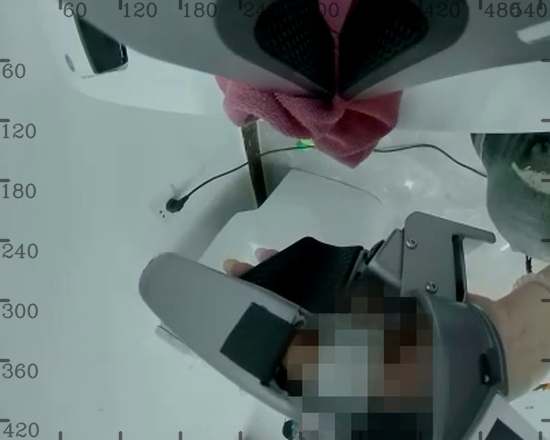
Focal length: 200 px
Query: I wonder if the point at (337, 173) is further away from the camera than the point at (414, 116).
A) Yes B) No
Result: A)
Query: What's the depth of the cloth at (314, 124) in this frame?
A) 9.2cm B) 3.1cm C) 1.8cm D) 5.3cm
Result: A)
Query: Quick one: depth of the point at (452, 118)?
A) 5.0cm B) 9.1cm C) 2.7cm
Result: B)
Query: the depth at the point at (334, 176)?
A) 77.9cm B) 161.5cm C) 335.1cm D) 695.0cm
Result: A)
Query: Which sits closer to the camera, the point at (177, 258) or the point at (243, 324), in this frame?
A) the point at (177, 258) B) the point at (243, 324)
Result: B)
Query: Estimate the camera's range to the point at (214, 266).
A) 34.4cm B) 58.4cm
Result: B)
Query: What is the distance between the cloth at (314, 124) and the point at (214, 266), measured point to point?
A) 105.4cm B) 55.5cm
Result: B)
